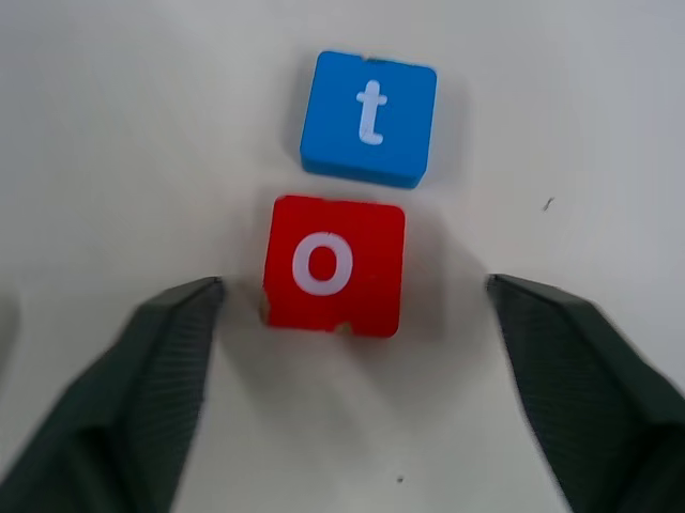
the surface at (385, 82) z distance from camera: 105 mm
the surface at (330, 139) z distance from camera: 101 mm
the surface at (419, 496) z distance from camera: 96 mm
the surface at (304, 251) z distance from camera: 96 mm
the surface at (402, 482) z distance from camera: 97 mm
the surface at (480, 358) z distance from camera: 103 mm
